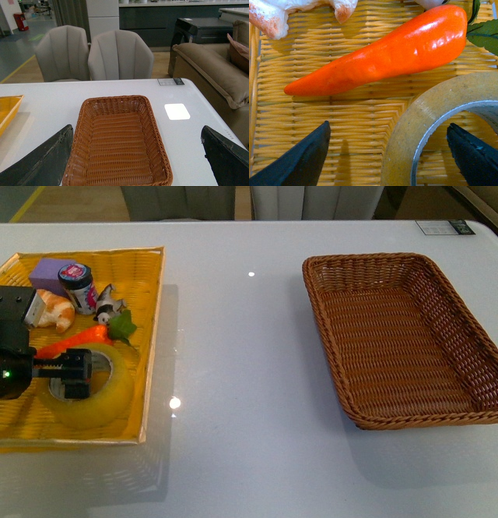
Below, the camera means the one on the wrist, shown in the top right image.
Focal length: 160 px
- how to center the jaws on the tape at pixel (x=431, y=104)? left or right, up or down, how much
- About 2.1 cm right and 2.6 cm up.
